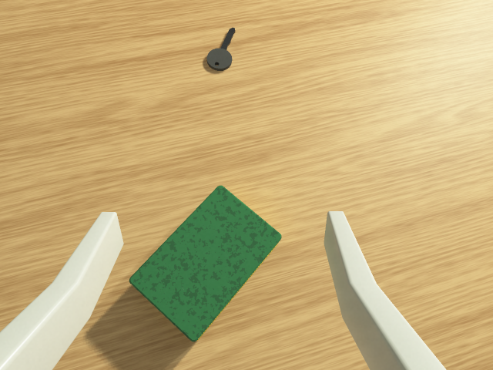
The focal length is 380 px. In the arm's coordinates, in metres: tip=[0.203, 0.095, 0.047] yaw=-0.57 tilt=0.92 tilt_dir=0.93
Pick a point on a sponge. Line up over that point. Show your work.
Sponge: pixel (206, 262)
Going straight down, the gripper lands at: (218, 283)
Gap right in the image ≈ -0.009 m
Gap up in the image ≈ 0.013 m
Image right, in the arm's axes = (cos(yaw), sin(yaw)) = (cos(-0.57), sin(-0.57)) = (0.842, -0.540)
Image up, in the arm's axes = (-sin(yaw), cos(yaw)) = (0.540, 0.842)
Move = gap right * image right + gap up * image up = -0.009 * (0.842, -0.540) + 0.013 * (0.540, 0.842) = (-0.001, 0.016) m
Goal = tip + move = (0.203, 0.095) + (-0.001, 0.016) = (0.202, 0.111) m
Distance to move = sqrt((-0.001)^2 + 0.016^2) = 0.016 m
Lined up already (within 0.02 m)? 0.016 < 0.02, so yes
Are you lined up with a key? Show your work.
Key: pixel (221, 54)
Going straight down, the gripper lands at: (218, 283)
Gap right in the image ≈ -0.004 m
Gap up in the image ≈ 0.208 m
Image right, in the arm's axes = (cos(yaw), sin(yaw)) = (cos(-0.57), sin(-0.57)) = (0.842, -0.540)
Image up, in the arm's axes = (-sin(yaw), cos(yaw)) = (0.540, 0.842)
Move = gap right * image right + gap up * image up = -0.004 * (0.842, -0.540) + 0.208 * (0.540, 0.842) = (0.109, 0.177) m
Goal = tip + move = (0.203, 0.095) + (0.109, 0.177) = (0.312, 0.272) m
Distance to move = sqrt(0.109^2 + 0.177^2) = 0.208 m
Lined up (within 0.02 m)? 0.208 >= 0.02, so no
